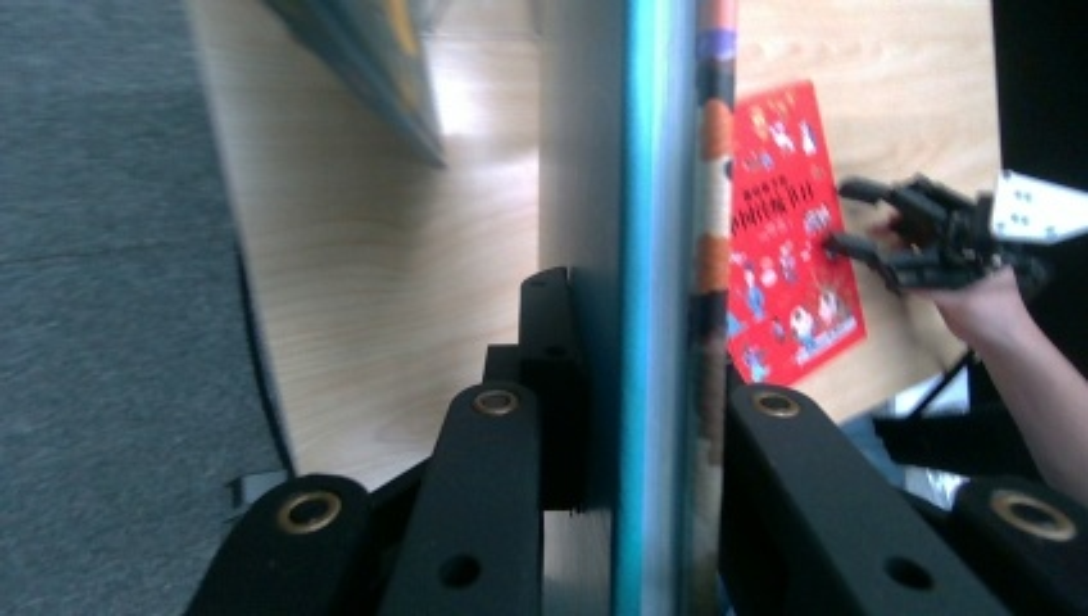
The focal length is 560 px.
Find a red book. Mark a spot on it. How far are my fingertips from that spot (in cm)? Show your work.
Where the fingertips would meet: pixel (594, 340), depth: about 11.2 cm
Red book: pixel (794, 304), depth: about 48.6 cm
Ahead = object depth - fingertip depth = 48.6 - 11.2 = 37.4 cm
Right of the fingertips: about 21.1 cm
Down from the fingertips: about -0.9 cm
Total distance = sqrt(ahead^2 + right^2 + down^2) = sqrt(37.4^2 + 21.1^2 + (-0.9)^2) = 43.0 cm
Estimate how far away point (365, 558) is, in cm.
5.7
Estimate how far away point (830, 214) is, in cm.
50.3
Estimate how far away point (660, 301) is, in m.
0.061
